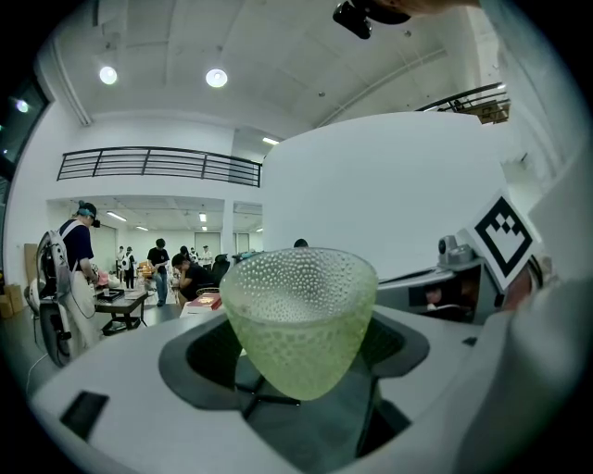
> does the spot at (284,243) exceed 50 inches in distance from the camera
yes
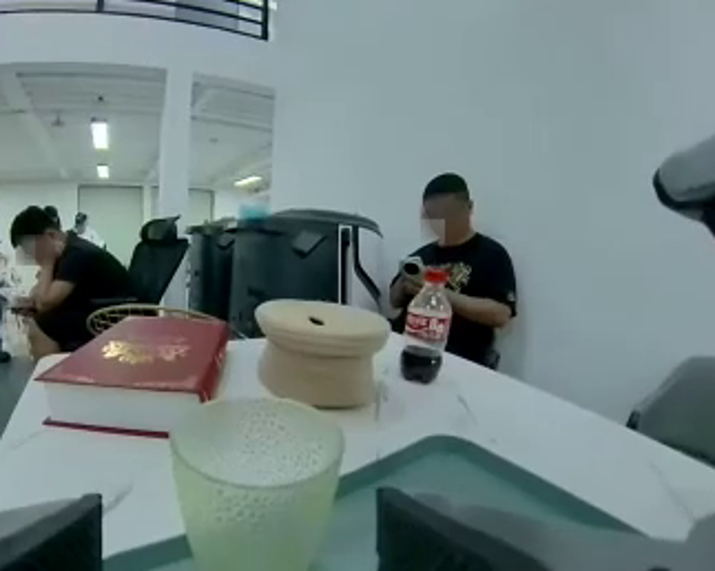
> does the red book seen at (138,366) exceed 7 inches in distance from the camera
yes
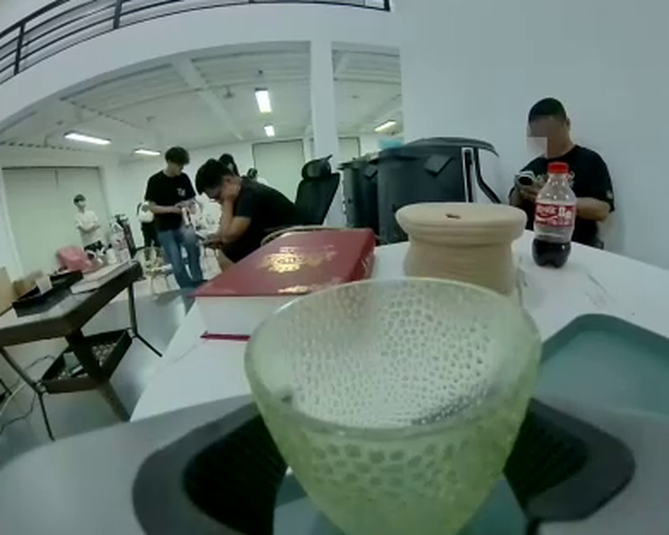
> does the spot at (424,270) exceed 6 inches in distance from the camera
yes
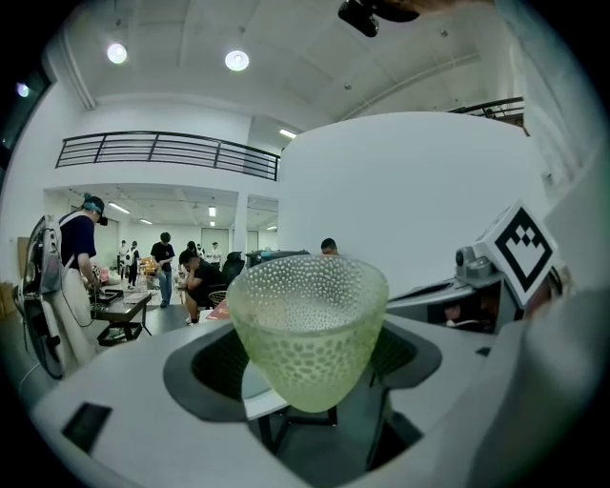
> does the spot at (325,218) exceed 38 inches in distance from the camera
yes
